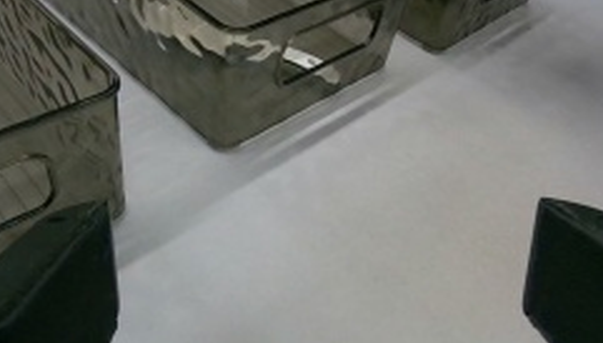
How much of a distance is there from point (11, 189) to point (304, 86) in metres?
0.162

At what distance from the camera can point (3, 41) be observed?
0.291 m

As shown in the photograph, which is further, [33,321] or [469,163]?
[469,163]

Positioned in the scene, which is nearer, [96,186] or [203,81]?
[96,186]

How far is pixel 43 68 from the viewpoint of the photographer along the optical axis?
0.853 ft

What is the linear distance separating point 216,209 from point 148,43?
0.328 ft

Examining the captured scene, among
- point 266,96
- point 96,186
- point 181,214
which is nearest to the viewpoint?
point 96,186

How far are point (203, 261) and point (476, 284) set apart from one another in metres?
0.130

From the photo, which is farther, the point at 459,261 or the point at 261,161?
the point at 261,161

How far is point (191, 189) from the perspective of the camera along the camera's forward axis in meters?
0.273

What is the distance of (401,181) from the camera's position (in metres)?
0.302

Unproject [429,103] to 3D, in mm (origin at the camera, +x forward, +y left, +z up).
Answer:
(357, -82, 43)

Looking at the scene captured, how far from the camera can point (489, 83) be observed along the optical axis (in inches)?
15.20

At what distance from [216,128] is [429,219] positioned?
12.1cm

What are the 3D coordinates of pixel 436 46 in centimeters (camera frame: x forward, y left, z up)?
(39.8, -9.7, 9.0)

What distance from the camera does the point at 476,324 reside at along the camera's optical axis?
246 millimetres

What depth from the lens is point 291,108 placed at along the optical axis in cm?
31.8

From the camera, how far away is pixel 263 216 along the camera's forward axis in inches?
10.59

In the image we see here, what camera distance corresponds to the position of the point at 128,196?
26.3 cm

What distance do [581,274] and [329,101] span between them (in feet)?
0.867

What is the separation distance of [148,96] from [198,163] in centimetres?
6.1

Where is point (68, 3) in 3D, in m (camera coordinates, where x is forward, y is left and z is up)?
(0.345, 0.149, 0.107)

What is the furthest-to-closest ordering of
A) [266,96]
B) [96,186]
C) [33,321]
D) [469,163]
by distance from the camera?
[469,163] → [266,96] → [96,186] → [33,321]
